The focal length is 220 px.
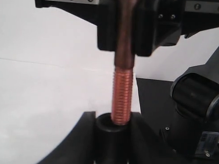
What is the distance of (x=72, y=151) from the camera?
7.9 cm

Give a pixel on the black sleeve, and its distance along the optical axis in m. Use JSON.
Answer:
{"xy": [110, 159], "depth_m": 0.104}

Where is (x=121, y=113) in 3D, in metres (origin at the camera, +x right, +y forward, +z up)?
(0.005, 0.100, -0.014)

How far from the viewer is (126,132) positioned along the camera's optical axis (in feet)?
0.334

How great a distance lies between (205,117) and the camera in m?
0.394

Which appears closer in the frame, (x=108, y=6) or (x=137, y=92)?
(x=108, y=6)

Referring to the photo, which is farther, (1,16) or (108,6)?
(1,16)

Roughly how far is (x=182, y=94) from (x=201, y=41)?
304 mm

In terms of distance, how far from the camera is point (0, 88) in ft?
1.964

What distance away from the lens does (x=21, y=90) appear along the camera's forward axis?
0.595m

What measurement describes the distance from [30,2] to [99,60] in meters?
0.258

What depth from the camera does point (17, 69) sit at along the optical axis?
2.242ft

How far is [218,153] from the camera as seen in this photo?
462mm

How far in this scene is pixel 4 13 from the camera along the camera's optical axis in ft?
2.082

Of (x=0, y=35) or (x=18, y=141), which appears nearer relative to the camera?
(x=18, y=141)

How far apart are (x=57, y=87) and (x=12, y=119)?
0.502 feet

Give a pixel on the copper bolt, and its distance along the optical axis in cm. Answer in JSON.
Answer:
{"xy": [123, 92], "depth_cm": 9.5}

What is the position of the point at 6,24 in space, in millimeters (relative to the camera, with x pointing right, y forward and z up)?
(-307, 652, 172)

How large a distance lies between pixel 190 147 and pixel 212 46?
345 millimetres
